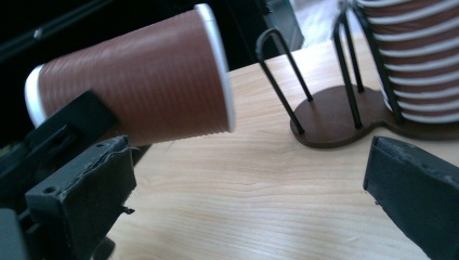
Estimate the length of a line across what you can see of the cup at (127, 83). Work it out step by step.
True size ≈ 11.2 cm
Edges: (26, 101), (227, 66)
Size in pixels = √((227 − 26)² + (101 − 66)²) = 204 px
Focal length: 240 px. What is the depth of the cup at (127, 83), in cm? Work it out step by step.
Distance = focal length × true size / size in pixels = 240 × 11.2 / 204 = 13.2 cm
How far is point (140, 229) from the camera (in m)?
0.336
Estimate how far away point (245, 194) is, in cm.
28.3
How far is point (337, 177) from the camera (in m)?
0.236
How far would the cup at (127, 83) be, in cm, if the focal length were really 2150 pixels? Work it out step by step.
Distance = focal length × true size / size in pixels = 2150 × 11.2 / 204 = 118.0 cm
